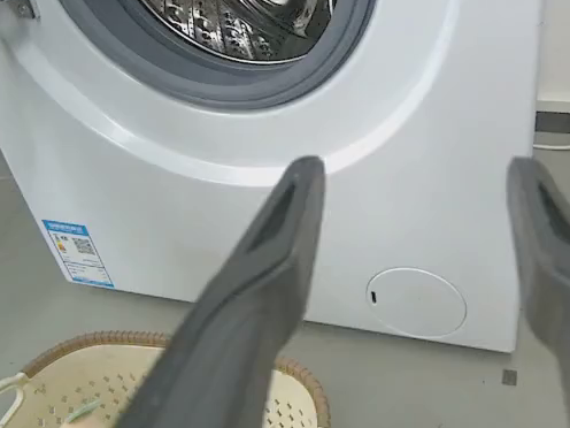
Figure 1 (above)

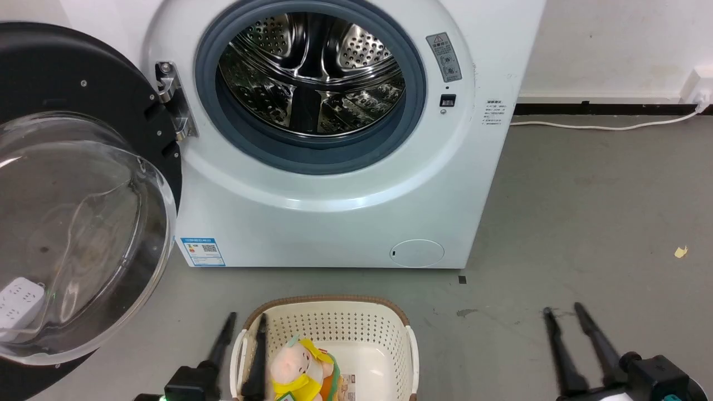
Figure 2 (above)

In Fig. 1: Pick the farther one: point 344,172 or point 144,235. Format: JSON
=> {"estimate": "point 144,235"}
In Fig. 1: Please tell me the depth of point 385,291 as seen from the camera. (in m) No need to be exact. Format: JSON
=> {"estimate_m": 0.63}
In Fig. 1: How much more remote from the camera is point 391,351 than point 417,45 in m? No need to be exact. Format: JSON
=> {"estimate_m": 0.24}
